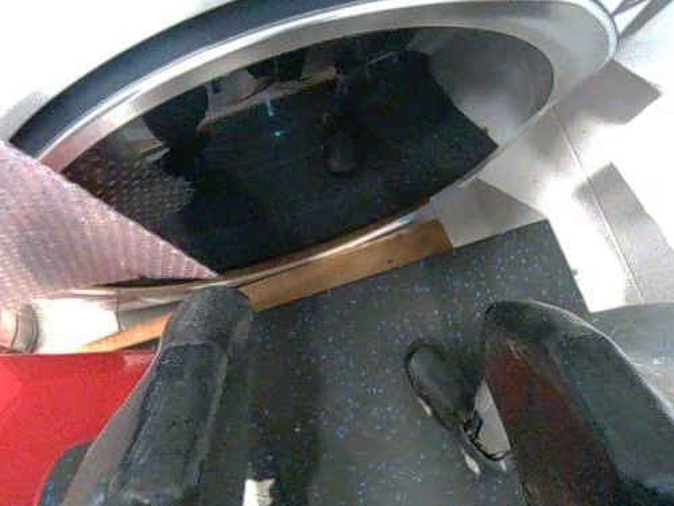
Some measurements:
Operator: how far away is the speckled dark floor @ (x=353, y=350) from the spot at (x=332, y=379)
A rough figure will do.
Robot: 5 cm
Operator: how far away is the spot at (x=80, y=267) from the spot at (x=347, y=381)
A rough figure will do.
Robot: 42 cm
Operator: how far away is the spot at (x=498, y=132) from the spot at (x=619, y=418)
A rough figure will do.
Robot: 50 cm
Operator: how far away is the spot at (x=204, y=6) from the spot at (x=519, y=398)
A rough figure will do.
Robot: 20 cm
